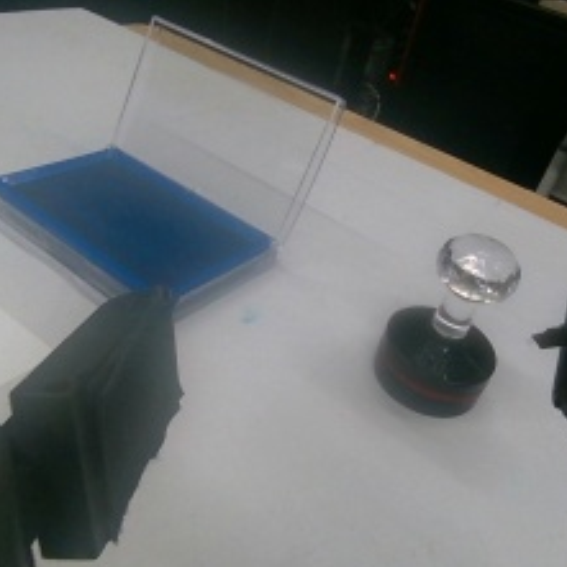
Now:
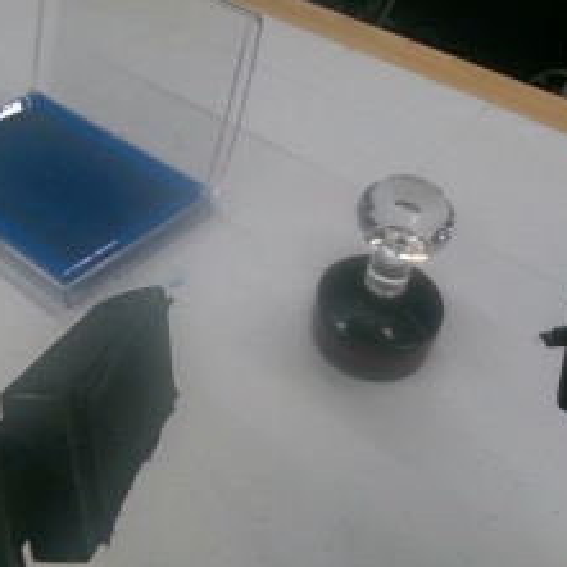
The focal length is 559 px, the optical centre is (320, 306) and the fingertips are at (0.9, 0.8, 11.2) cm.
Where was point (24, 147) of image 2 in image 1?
[108, 190]
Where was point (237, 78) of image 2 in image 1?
[317, 149]
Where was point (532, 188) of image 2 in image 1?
[544, 270]
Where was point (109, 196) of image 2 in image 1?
[186, 239]
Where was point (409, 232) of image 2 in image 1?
[480, 279]
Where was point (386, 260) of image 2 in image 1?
[452, 307]
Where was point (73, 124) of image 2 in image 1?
[151, 176]
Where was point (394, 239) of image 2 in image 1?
[466, 285]
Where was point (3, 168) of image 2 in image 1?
[90, 205]
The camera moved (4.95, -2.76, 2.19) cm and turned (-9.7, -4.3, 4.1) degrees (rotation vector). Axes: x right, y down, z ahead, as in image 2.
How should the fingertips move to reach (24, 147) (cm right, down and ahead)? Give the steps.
Same point in image 1: (108, 190)
Lens distortion: small
Corrected for the turn = (108, 190) rotated by (9.7, 4.3, -4.1) degrees = (135, 106)
Parallax in x = 135 − 24 = 111 px
Pixels from centre = 135 − 320 = -185 px
Depth = (focal length × move right − pixels from centre × move ahead) ÷ parallax = (559 × 4.95 − (-185) × 2.19) ÷ 111 = (2767.05 − (-405.15)) ÷ 111 = 3172.2 ÷ 111 = 28.6 cm
Right of the camera ≈ -15.3 cm
Down from the camera ≈ -8.2 cm
Offset = (right, down, depth) − fingertips = (-15.3, -8.2, 28.6) − (0.9, 0.8, 11.2) = (-16.2, -9.0, 17.4) cm
Is that point where the fingertips would close? no
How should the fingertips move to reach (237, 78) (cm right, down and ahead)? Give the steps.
Same point in image 1: (317, 149)
Lens distortion: small
Corrected for the turn = (317, 149) rotated by (9.7, 4.3, -4.1) degrees = (345, 39)
Parallax in x = 345 − 237 = 108 px
Pixels from centre = 345 − 320 = 25 px
Depth = (focal length × move right − pixels from centre × move ahead) ÷ parallax = (559 × 4.95 − 25 × 2.19) ÷ 108 = (2767.05 − 54.75) ÷ 108 = 2712.3 ÷ 108 = 25.1 cm
Right of the camera = (x − centre x) × depth ÷ focal length = (237 − 320) × 25.1 ÷ 559 = -3.7 cm
Down from the camera = (y − centre y) × depth ÷ focal length = (78 − 306) × 25.1 ÷ 559 = -10.2 cm
Offset = (right, down, depth) − fingertips = (-3.7, -10.2, 25.1) − (0.9, 0.8, 11.2) = (-4.6, -11.0, 13.9) cm
Is that point where the fingertips would close? no
